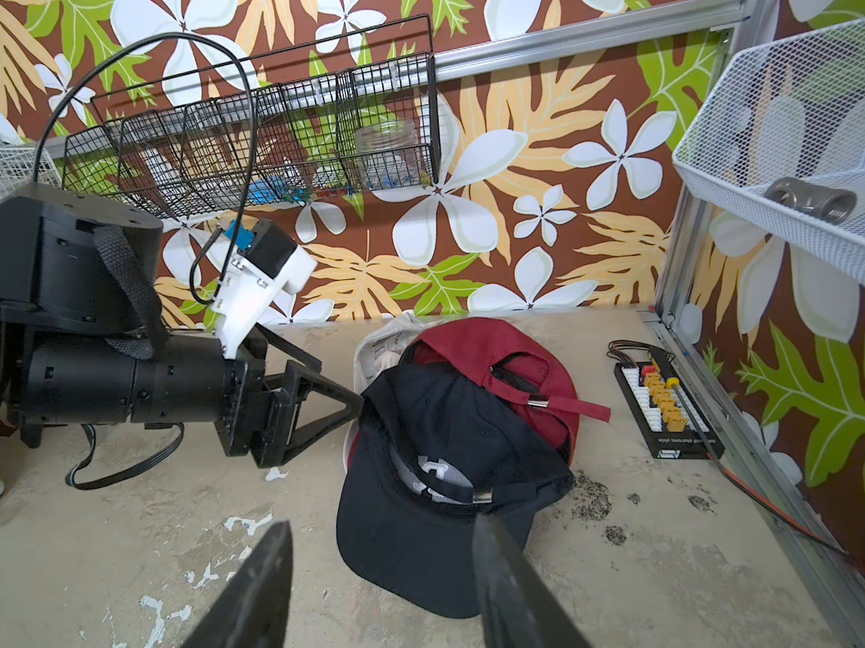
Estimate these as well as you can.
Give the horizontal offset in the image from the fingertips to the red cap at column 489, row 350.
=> 122 mm to the right.
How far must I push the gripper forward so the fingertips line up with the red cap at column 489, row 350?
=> Approximately 315 mm.
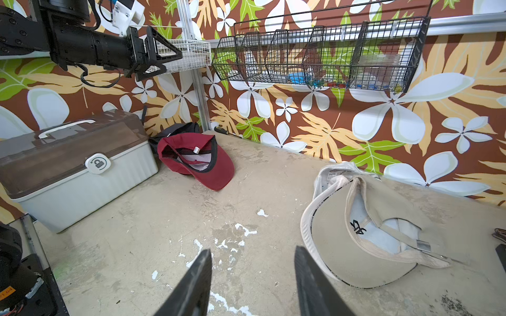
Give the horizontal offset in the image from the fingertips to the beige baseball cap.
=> 263 mm to the right.
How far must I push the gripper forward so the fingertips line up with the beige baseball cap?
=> Approximately 211 mm.
